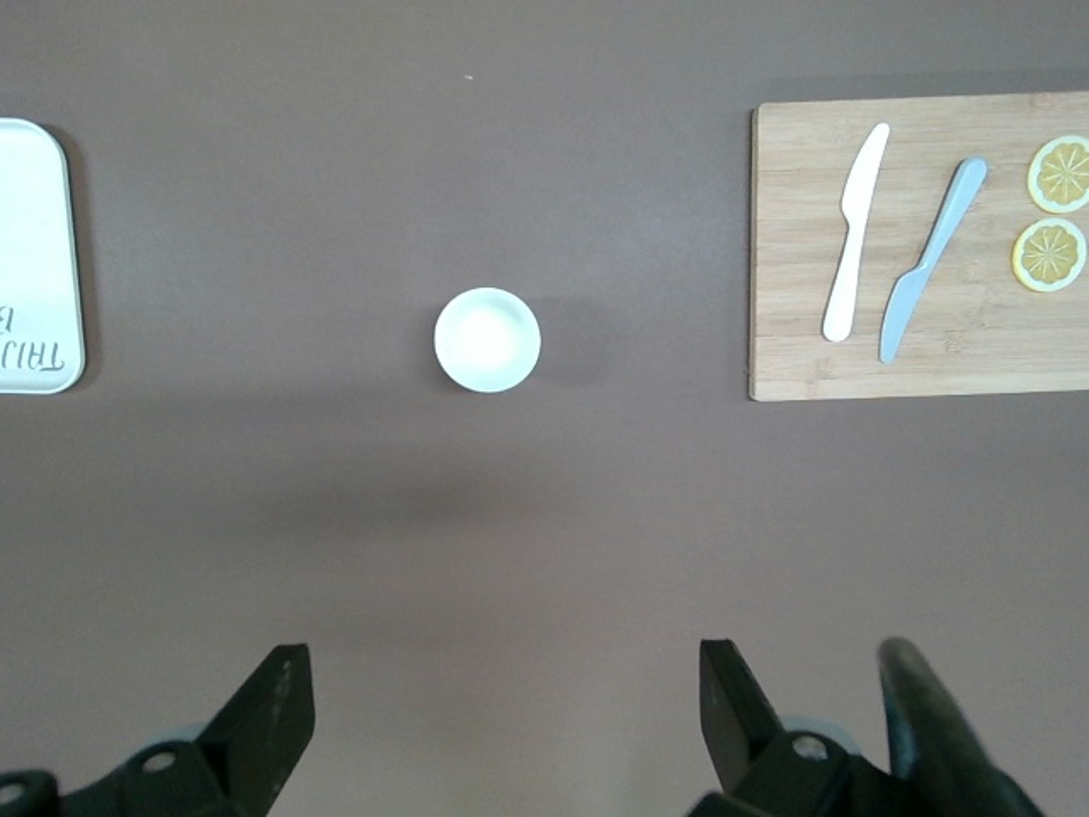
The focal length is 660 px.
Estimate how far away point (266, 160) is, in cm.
53.4
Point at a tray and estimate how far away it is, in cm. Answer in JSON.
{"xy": [26, 220], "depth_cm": 53.8}
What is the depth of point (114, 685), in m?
0.608
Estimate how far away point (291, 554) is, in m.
0.587
